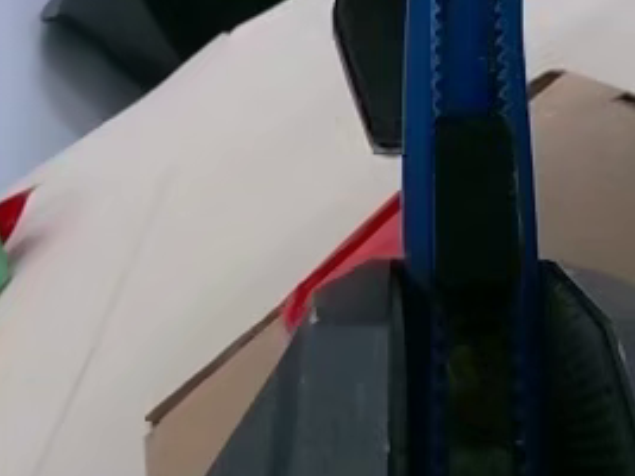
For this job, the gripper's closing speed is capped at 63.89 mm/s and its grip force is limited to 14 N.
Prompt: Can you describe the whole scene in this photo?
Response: A long blue piece with a dark middle runs down the photo between dark gripper parts. Behind it are a brown, cardboard-like object and something red, on a pale surface. Bits of red and green show at the left edge, and there are dark shapes at the top left.

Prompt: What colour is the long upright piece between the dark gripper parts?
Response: Blue, with a dark middle

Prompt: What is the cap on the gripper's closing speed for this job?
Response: The closing speed is capped at 63.89 mm/s.

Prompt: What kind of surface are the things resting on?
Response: They are on a plain, pale, off-white surface.

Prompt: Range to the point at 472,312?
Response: The point at 472,312 sits about 90 mm away.

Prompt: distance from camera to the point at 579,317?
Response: Estimated at 80 mm.

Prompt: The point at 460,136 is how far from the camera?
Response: Around 101 mm.

